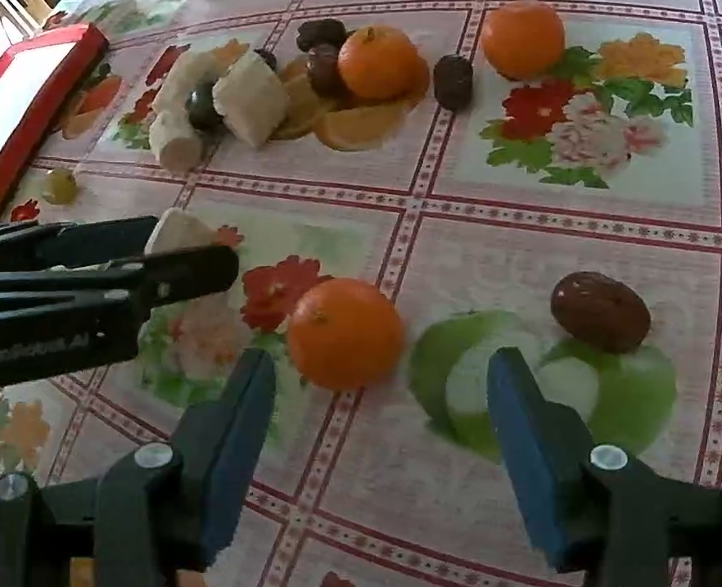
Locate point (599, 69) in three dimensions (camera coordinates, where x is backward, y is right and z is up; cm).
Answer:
(-18.1, 10.2, 9.3)

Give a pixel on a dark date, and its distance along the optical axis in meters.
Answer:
(599, 312), 0.134 meters

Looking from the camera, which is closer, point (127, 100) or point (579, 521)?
point (579, 521)

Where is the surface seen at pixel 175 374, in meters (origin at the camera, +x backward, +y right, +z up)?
(-0.197, -0.076, -0.035)

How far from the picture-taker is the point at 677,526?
0.208 ft

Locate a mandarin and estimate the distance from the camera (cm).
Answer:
[345,332], 14.9 cm

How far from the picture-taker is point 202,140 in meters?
0.247

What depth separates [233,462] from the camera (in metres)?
0.088

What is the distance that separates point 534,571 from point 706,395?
72 mm

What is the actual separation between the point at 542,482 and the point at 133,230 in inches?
7.30

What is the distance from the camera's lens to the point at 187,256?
184 mm

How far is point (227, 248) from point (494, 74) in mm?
137

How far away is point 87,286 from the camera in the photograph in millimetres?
138

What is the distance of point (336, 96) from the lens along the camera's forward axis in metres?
0.228

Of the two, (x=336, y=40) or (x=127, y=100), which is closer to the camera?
(x=336, y=40)

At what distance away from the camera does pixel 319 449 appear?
164mm

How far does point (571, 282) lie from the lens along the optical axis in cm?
14.3

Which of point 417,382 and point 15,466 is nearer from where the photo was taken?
point 417,382

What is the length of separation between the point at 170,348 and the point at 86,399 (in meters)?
0.054
